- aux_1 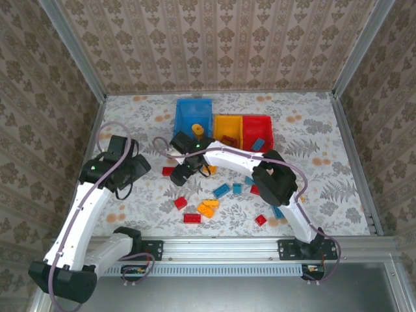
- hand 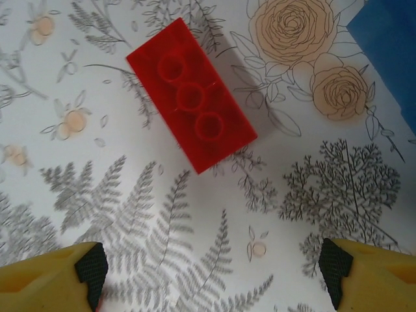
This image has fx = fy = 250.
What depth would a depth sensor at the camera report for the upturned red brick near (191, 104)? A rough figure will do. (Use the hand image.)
about 12 centimeters
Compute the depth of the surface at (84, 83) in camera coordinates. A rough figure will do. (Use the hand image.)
about 14 centimeters
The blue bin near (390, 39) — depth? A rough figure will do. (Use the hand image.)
about 9 centimeters
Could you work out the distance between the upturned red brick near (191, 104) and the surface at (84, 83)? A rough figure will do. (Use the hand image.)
about 7 centimeters
